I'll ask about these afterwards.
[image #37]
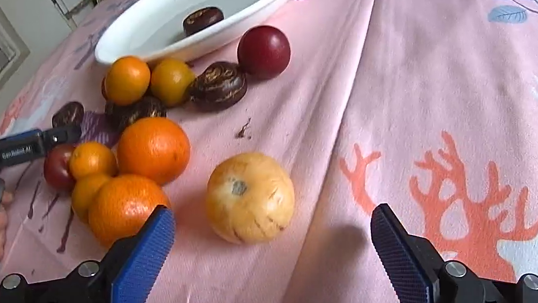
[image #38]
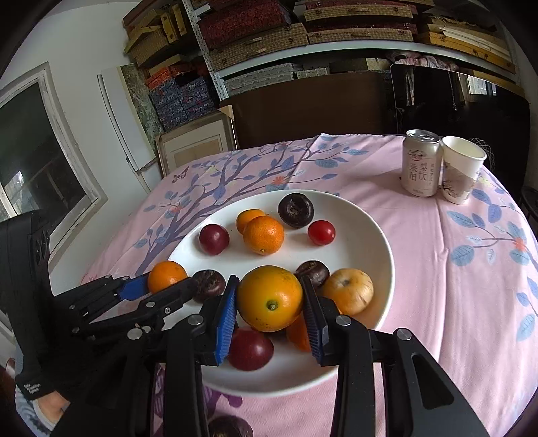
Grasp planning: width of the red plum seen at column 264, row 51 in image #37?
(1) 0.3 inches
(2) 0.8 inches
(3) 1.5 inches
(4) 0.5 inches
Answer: 3
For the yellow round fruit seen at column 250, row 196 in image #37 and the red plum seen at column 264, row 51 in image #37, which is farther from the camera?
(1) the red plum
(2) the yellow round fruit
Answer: 1
